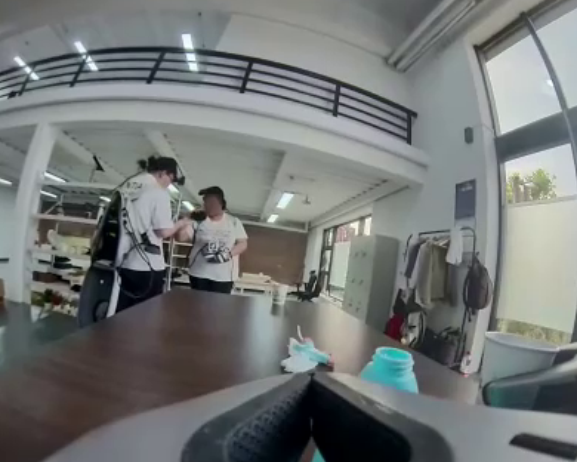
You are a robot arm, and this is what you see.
Distance from the spot at (496, 222) to the spot at (163, 111), in cm?
Answer: 386
What distance separates the spot at (332, 119) from the camera, in cm?
Answer: 259
Range to the spot at (409, 86), in cm?
Answer: 329
